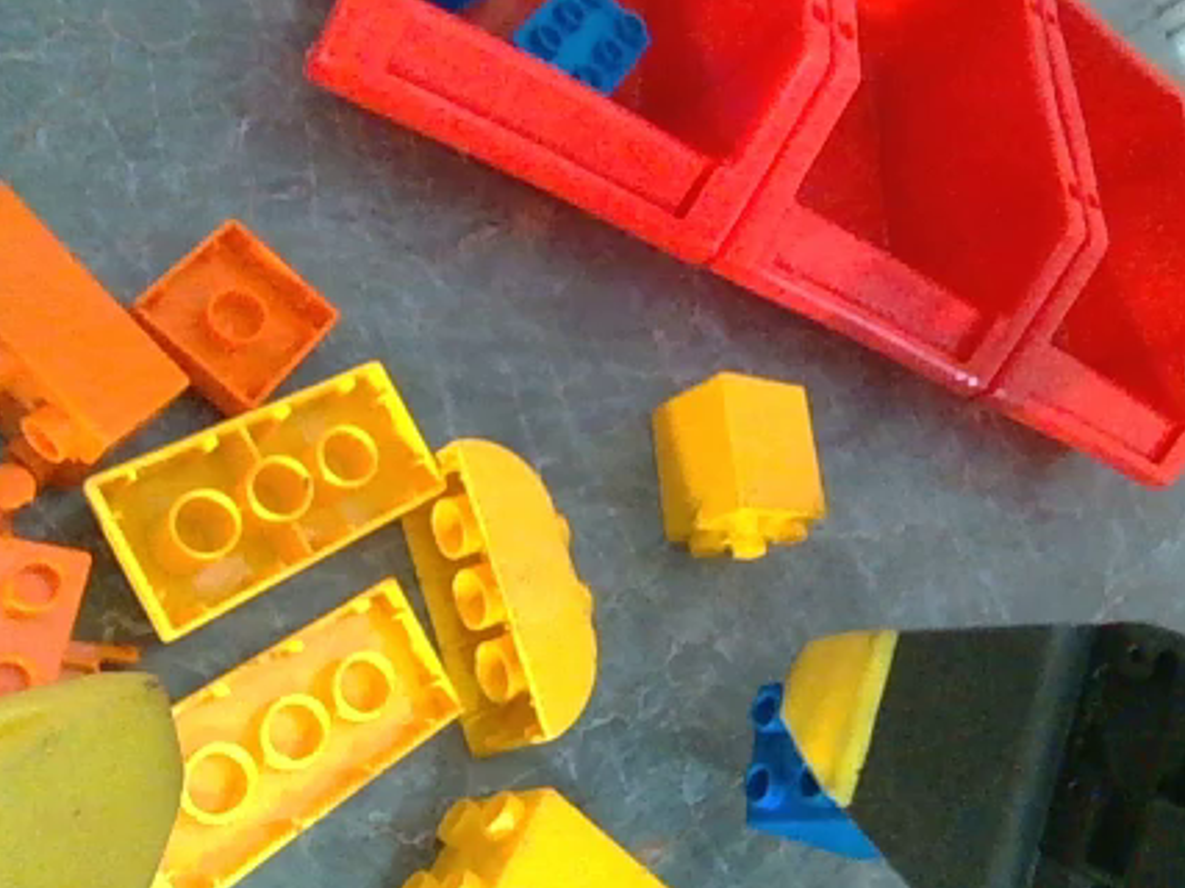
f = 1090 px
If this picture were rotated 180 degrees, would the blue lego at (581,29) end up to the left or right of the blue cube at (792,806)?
right
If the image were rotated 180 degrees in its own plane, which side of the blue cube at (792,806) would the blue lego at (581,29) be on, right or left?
right
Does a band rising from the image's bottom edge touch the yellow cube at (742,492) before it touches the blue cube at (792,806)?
no
